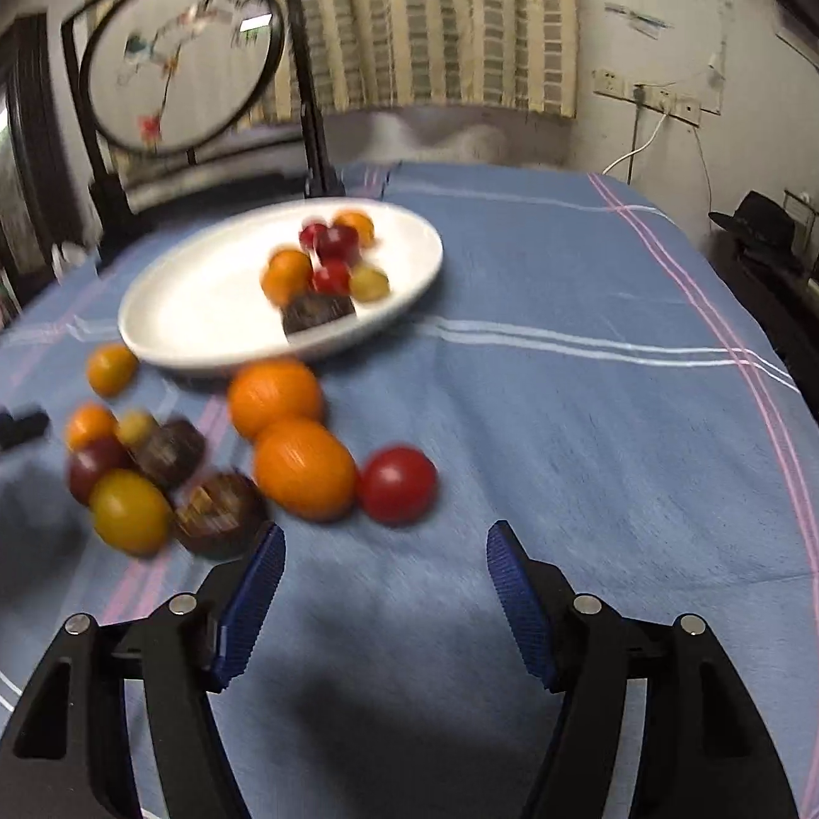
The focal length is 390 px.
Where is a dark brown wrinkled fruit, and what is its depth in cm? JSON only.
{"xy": [222, 516], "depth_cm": 14.2}
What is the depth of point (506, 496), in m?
0.161
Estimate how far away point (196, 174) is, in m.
0.958
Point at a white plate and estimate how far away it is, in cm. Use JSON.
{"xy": [197, 311], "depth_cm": 27.8}
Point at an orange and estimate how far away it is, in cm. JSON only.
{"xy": [302, 467], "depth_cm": 13.8}
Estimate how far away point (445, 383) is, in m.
0.207
